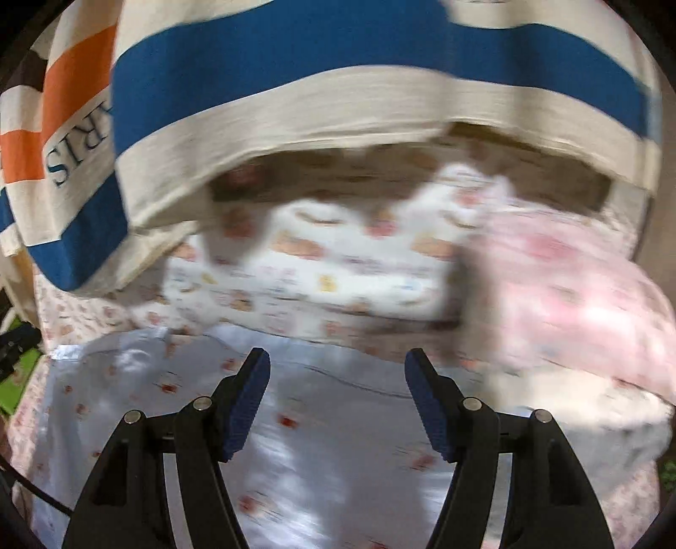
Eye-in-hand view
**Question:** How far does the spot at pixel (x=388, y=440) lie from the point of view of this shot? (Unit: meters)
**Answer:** 0.186 meters

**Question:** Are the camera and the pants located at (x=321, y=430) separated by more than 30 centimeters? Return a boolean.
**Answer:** false

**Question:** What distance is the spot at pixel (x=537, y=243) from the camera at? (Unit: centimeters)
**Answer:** 11.4 centimeters

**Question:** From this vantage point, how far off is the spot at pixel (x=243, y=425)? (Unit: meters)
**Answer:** 0.074 meters

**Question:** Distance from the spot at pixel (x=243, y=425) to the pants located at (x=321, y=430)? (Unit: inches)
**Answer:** 5.8 inches

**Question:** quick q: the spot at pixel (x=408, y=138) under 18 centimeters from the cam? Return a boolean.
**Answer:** true

